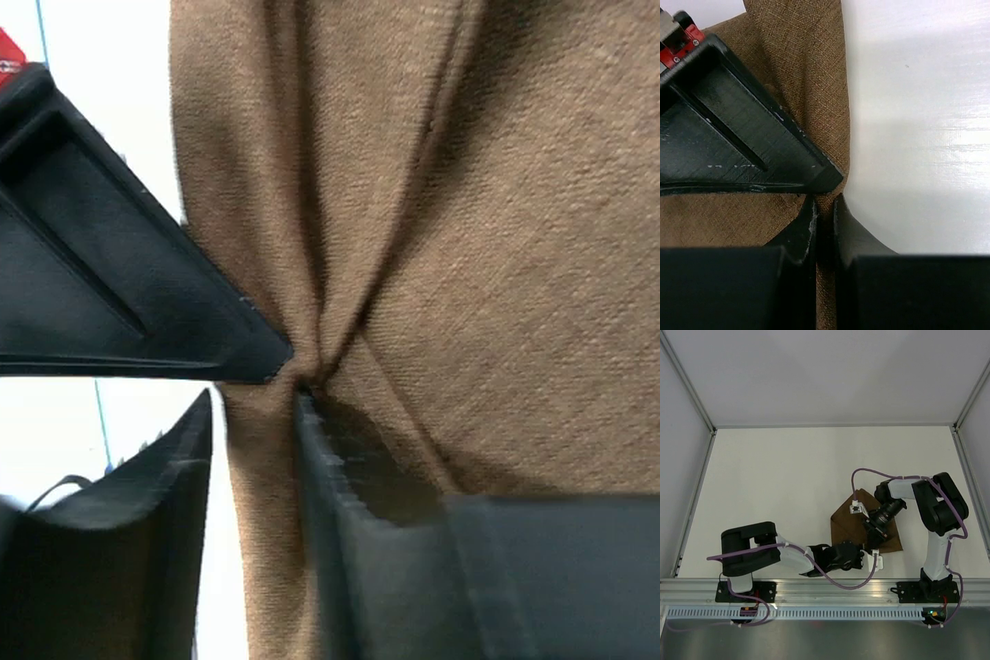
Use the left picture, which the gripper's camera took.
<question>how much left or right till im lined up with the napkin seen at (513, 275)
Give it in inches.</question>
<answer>right by 2.0</answer>
